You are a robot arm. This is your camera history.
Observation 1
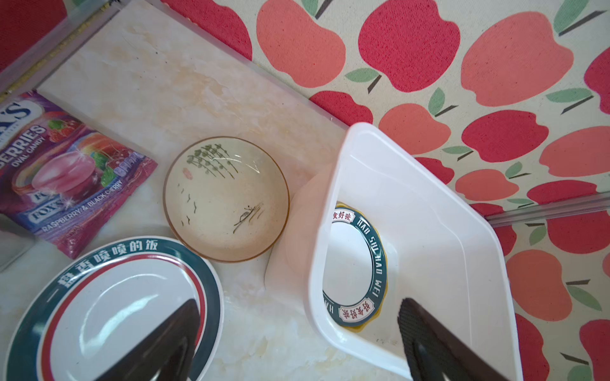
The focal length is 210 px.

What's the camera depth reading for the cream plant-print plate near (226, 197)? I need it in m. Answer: 0.328
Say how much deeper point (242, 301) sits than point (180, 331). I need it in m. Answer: 0.222
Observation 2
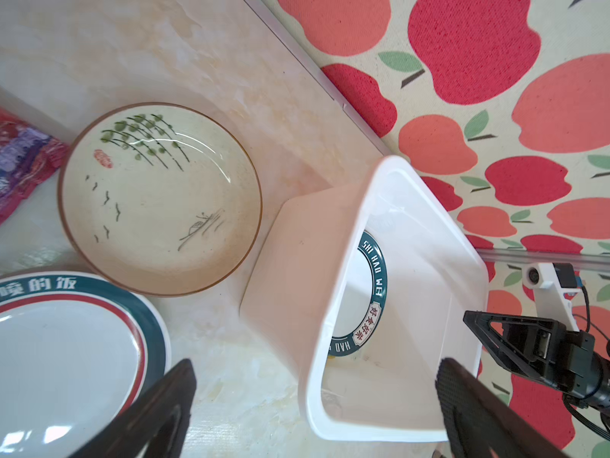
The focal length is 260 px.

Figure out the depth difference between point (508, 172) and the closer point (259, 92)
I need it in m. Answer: 0.161
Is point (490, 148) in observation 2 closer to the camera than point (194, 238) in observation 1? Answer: No
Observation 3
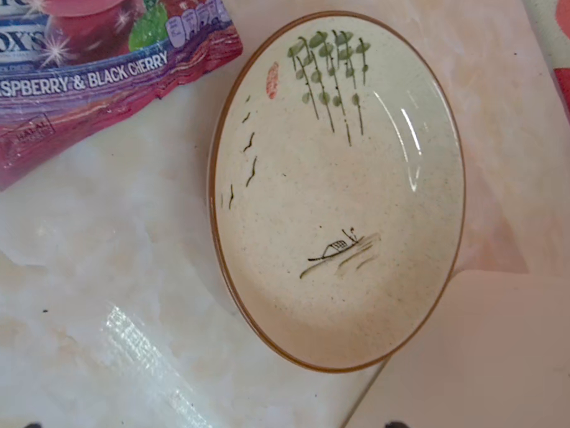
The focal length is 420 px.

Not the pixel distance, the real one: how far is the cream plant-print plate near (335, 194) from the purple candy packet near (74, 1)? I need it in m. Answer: 0.167
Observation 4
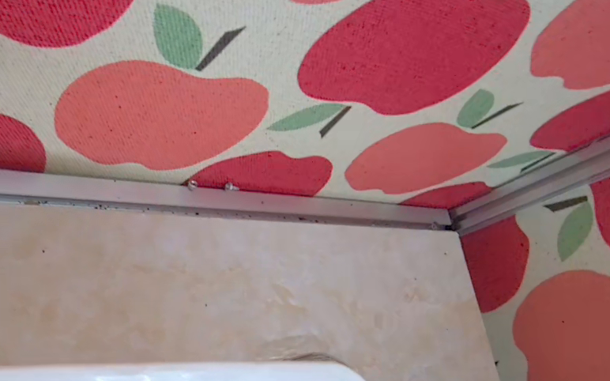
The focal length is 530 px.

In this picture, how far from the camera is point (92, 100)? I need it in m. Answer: 0.394
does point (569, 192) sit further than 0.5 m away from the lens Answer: Yes
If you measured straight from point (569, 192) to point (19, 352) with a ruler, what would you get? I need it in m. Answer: 0.693
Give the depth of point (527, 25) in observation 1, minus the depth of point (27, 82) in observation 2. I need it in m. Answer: 0.119
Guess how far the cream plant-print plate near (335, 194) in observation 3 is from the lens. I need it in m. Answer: 0.256
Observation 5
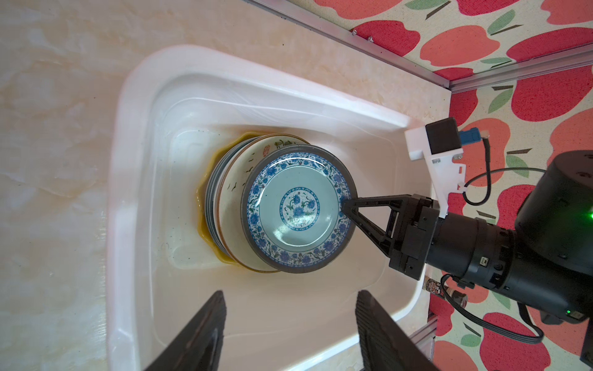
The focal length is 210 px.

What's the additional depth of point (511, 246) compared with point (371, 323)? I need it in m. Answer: 0.099
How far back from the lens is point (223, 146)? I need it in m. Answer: 0.297
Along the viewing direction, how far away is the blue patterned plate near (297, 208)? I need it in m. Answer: 0.246
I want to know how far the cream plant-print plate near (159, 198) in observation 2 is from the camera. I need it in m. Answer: 0.273
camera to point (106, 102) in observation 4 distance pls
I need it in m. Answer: 0.403
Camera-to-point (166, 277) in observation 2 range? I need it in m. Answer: 0.272
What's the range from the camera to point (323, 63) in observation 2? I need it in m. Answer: 0.427
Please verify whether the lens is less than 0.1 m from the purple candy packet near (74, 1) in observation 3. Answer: No
